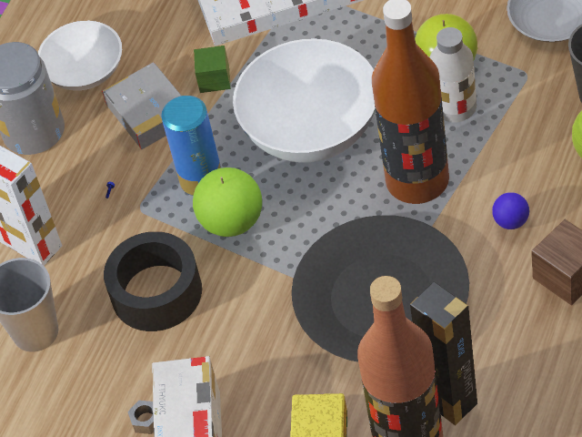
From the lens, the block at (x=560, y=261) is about 2.22 meters away.
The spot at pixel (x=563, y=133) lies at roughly 2.40 meters from the camera.
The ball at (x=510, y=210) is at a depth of 2.29 meters.
